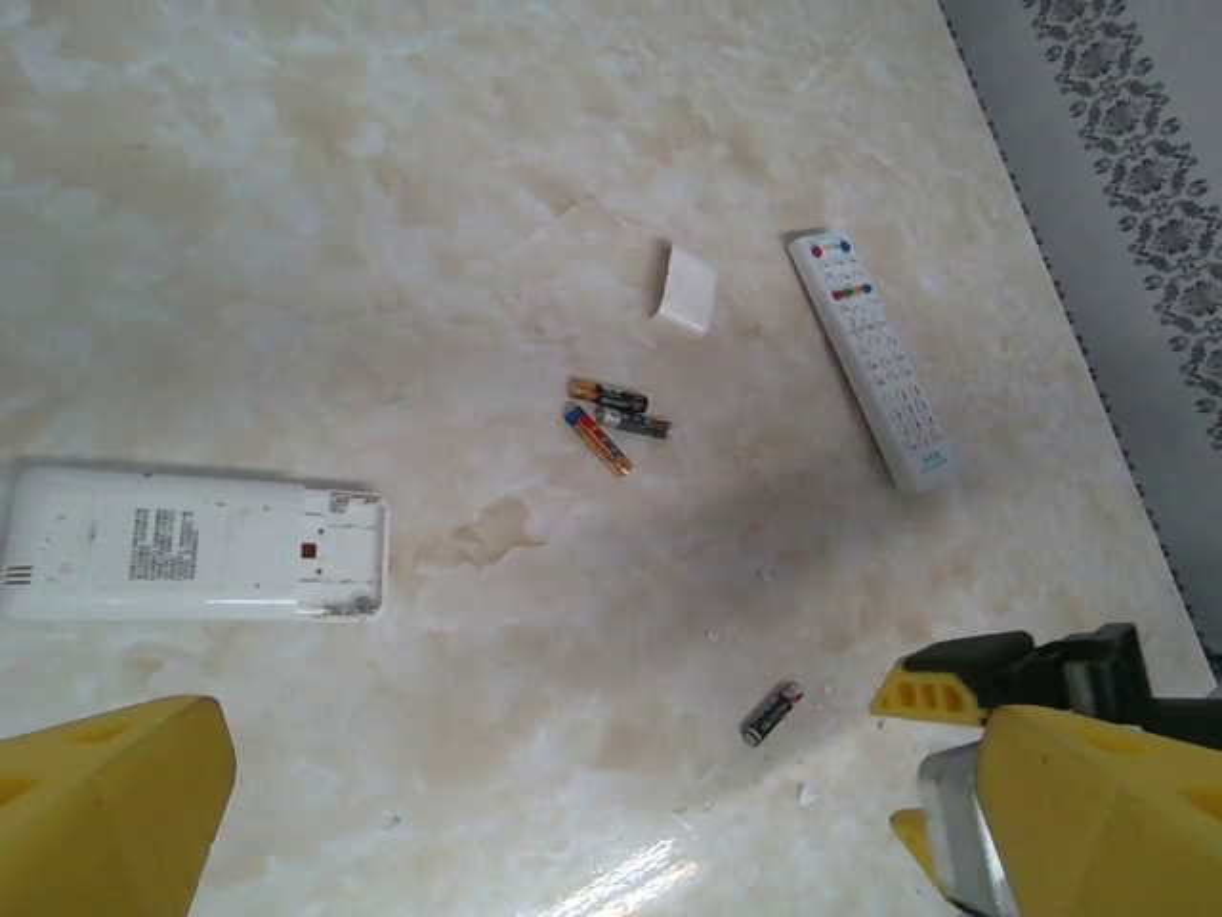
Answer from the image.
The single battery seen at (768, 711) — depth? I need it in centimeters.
approximately 39.0cm

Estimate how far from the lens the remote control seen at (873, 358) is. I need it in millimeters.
approximately 485mm

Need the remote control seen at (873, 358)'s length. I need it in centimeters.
approximately 18.5cm

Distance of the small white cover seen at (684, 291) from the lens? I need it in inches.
approximately 17.1in

